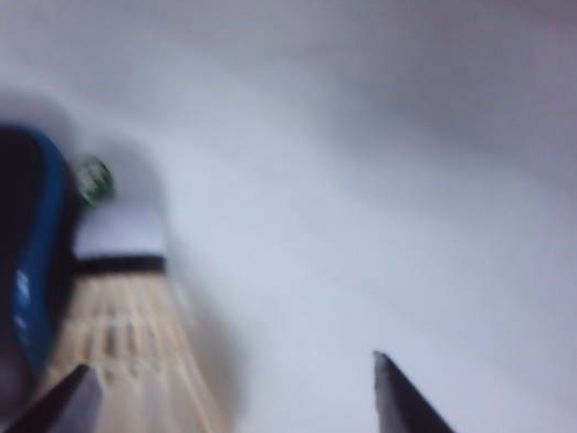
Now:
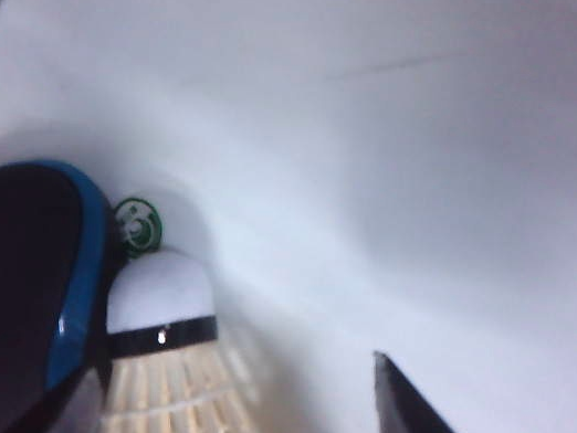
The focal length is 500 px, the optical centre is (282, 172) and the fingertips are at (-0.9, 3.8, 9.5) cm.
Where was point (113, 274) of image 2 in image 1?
[75, 213]
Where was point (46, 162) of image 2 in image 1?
[12, 127]
